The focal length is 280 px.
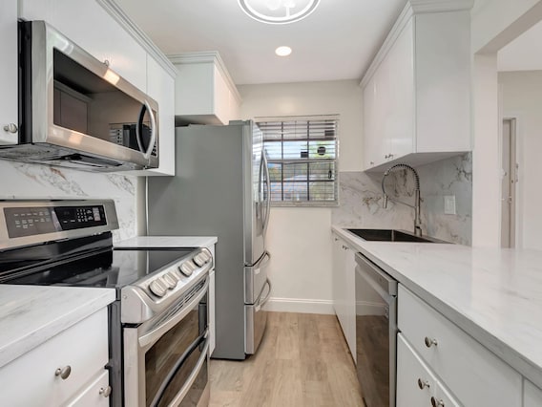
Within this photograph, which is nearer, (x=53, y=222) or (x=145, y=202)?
(x=53, y=222)

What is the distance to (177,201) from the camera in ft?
6.85

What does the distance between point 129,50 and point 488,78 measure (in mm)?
2059

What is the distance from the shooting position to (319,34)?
216cm

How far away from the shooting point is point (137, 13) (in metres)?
1.86

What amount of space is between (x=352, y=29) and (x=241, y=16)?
2.68 feet

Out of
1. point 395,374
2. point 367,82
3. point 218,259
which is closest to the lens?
point 395,374

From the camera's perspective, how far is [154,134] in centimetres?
148

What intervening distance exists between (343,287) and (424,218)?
899mm

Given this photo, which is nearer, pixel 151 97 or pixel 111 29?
pixel 111 29

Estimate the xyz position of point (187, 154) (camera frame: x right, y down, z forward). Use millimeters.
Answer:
(-623, -364, 2081)

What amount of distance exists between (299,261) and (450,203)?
5.06 feet

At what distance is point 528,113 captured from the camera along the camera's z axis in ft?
9.07

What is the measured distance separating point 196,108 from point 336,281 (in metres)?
1.98

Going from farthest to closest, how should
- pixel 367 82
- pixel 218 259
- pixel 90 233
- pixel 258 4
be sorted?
pixel 367 82 > pixel 218 259 > pixel 258 4 > pixel 90 233

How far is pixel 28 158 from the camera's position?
1.11 meters

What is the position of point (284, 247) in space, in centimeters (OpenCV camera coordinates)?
(14, 48, 306)

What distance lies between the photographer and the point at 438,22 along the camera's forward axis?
1.76 m

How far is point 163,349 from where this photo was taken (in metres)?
1.05

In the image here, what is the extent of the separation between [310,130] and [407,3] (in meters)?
1.48

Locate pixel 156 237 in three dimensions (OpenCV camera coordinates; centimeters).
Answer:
(-83, 25, 203)

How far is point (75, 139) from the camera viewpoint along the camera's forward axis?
100cm

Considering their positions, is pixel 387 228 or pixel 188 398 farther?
pixel 387 228
